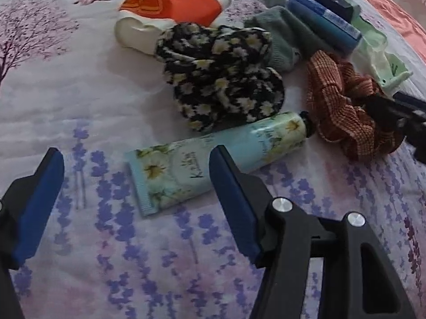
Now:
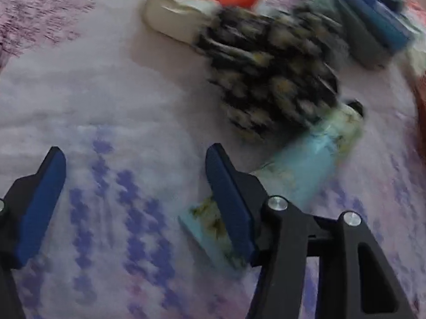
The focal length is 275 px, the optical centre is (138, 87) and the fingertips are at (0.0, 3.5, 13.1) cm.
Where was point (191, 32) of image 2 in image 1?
[154, 45]
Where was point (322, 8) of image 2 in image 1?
[268, 20]
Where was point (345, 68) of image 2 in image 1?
[295, 70]
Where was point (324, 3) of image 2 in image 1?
[271, 15]
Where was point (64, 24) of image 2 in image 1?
[53, 42]
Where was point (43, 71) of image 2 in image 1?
[36, 79]
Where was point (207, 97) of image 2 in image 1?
[166, 96]
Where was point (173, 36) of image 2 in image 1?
[141, 50]
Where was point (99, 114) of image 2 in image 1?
[80, 110]
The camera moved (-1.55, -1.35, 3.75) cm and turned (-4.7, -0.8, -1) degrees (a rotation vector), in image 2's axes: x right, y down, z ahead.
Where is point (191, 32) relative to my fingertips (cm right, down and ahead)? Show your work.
Same point in image 1: (154, 45)
Lens distortion: small
With the camera's turn undone = (154, 45) rotated by (4.7, 0.8, 1) degrees = (159, 22)
Shift in x = 159 − 191 = -32 px
Pixels from centre = 159 − 138 = 21 px
Depth = (focal length × move right − pixels from centre × move ahead) / shift = (275 × (-1.55) − 21 × 3.75) / (-32) = (-426.25 − 78.75) / (-32) = -505 / (-32) = 15.8 cm
Right of the camera ≈ 3.2 cm
Down from the camera ≈ -3.3 cm
Offset = (right, down, depth) − fingertips = (3.2, -3.3, 15.8) − (0.0, 3.5, 13.1) = (3.2, -6.8, 2.7) cm
Is that point where the fingertips would close? no
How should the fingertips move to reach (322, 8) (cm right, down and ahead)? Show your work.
Same point in image 1: (268, 20)
Lens distortion: too large to triangulate
Depth by eye ≈ 13.7 cm
Right of the camera ≈ 11.4 cm
Down from the camera ≈ -4.9 cm
Offset = (right, down, depth) − fingertips = (11.4, -4.9, 13.7) − (0.0, 3.5, 13.1) = (11.4, -8.4, 0.6) cm
Is that point where the fingertips would close? no
